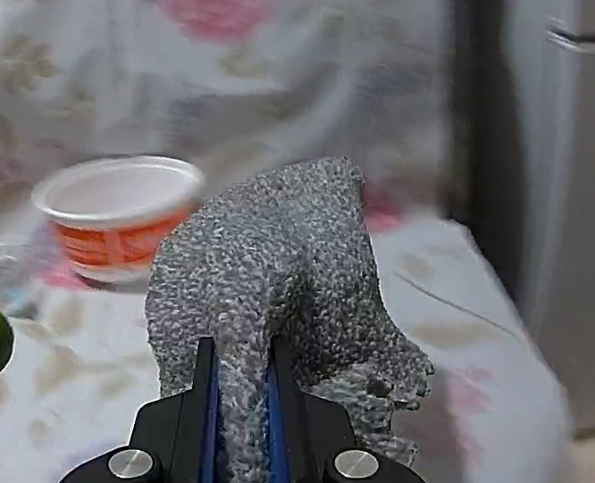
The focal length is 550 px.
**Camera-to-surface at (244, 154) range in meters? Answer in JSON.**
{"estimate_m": 0.514}

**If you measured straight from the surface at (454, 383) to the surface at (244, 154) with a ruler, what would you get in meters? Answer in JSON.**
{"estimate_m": 0.300}

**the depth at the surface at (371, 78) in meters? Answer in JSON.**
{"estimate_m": 0.476}

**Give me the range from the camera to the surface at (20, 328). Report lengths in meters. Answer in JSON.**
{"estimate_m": 0.394}

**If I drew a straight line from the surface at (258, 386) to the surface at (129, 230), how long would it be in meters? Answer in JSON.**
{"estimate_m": 0.333}

